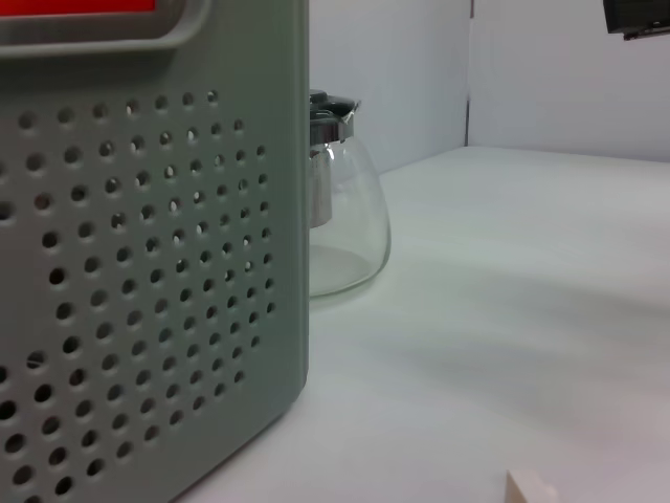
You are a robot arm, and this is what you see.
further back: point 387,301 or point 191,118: point 387,301
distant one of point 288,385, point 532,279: point 532,279
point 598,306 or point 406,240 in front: point 598,306
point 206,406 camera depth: 228 millimeters
